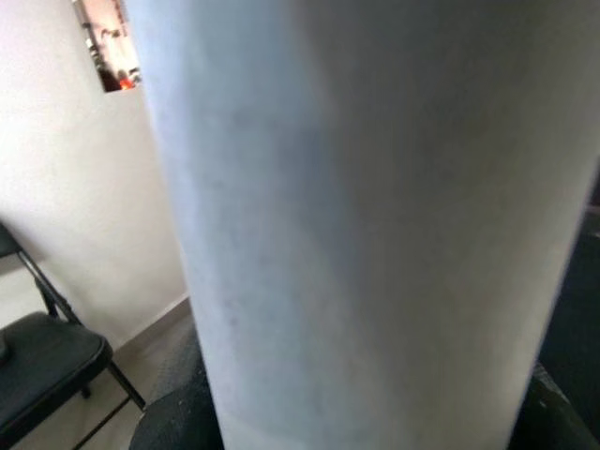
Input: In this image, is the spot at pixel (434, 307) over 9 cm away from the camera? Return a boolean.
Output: False
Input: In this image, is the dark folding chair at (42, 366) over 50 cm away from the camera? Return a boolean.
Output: True
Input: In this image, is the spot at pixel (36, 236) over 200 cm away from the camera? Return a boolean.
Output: False
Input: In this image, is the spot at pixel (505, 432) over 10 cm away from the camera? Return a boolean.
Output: False
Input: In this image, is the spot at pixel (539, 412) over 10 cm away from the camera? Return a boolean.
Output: False
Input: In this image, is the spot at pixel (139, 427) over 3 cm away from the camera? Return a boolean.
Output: True
